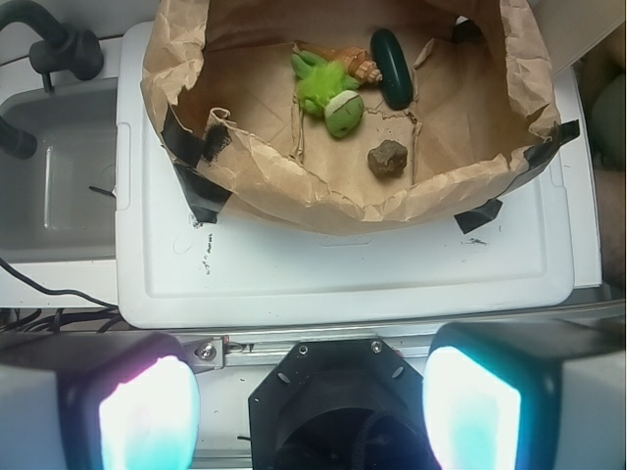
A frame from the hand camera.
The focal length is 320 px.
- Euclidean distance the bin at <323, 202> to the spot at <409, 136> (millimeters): 184
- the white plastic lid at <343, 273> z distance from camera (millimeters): 290
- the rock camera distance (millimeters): 270
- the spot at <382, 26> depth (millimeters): 290
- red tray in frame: nope
